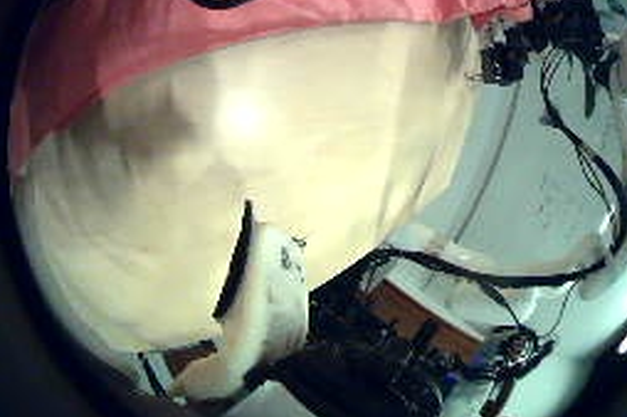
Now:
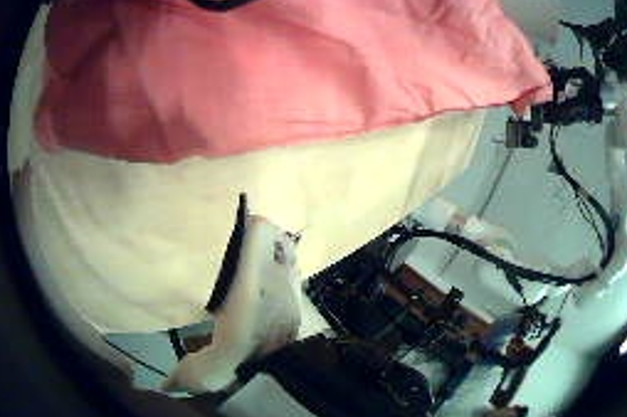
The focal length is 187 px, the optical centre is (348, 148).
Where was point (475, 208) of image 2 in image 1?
[452, 232]
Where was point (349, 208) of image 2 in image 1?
[305, 251]
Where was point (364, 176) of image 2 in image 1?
[320, 219]
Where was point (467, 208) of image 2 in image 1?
[444, 232]
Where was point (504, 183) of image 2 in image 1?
[485, 203]
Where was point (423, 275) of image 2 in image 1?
[405, 290]
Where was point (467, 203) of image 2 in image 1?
[445, 226]
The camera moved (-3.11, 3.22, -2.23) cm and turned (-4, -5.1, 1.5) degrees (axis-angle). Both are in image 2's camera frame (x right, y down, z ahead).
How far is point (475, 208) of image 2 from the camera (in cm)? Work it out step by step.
In image 1: (452, 232)
Lens distortion: too large to triangulate
Depth ≈ 112.3 cm
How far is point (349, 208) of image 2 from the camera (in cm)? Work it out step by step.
In image 1: (305, 251)
Lens distortion: too large to triangulate
Depth ≈ 24.0 cm
